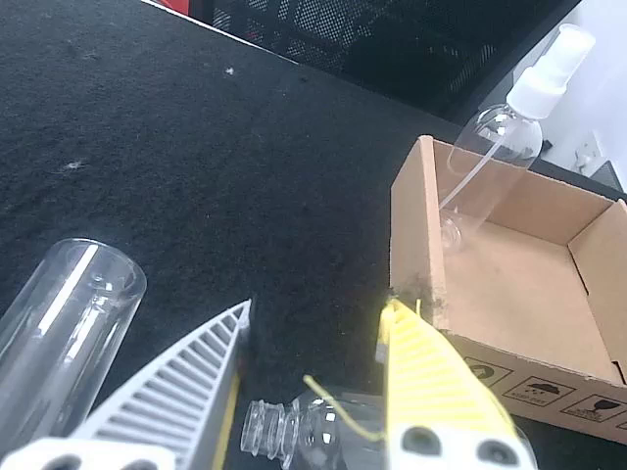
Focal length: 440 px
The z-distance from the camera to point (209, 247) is 0.235m.
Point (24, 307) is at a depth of 0.184m.
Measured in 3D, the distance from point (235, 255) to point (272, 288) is 0.027m.
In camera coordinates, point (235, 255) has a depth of 0.237m.
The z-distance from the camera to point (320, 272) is 0.246m.
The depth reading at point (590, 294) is 0.303m.
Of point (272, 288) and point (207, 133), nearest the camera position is point (272, 288).
